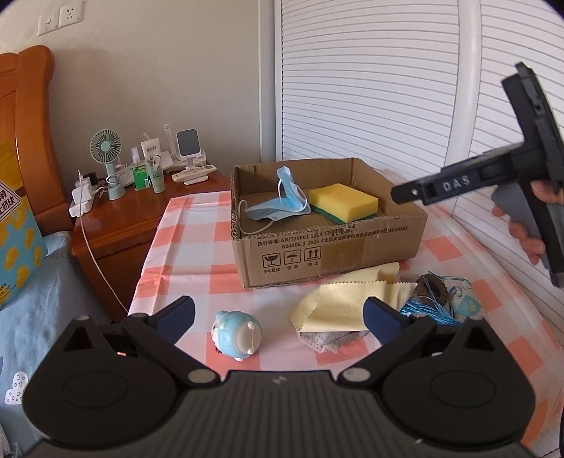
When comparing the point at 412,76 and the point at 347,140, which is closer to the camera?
the point at 412,76

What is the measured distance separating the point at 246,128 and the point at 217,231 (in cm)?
72.8

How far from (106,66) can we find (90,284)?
69.6 centimetres

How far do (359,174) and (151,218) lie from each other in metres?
0.47

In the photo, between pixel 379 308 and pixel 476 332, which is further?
pixel 379 308

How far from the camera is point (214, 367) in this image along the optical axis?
0.756ft

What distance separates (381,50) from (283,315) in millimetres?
656

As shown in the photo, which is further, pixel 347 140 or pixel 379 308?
pixel 347 140

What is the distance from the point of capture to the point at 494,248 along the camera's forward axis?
16.09 inches

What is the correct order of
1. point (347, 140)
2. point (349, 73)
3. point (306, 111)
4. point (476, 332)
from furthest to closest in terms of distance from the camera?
point (306, 111)
point (347, 140)
point (349, 73)
point (476, 332)

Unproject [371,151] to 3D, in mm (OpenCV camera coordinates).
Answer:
(260, -241, 677)

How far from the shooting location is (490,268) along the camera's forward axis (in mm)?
319

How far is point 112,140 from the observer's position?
60.7cm

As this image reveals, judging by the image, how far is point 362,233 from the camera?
0.975 feet

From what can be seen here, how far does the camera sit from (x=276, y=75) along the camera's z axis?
0.91 meters

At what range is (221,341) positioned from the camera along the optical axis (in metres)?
0.22

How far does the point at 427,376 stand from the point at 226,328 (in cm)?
19.6

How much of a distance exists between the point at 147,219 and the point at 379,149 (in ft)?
2.04

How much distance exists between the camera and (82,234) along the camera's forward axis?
520 mm

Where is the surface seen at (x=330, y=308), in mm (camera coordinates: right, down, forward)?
(54, 73, 261)

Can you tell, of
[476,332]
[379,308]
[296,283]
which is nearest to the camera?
[476,332]

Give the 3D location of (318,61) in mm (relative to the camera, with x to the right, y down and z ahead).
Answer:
(127, -571, 706)

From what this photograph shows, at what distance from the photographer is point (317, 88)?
0.76 metres
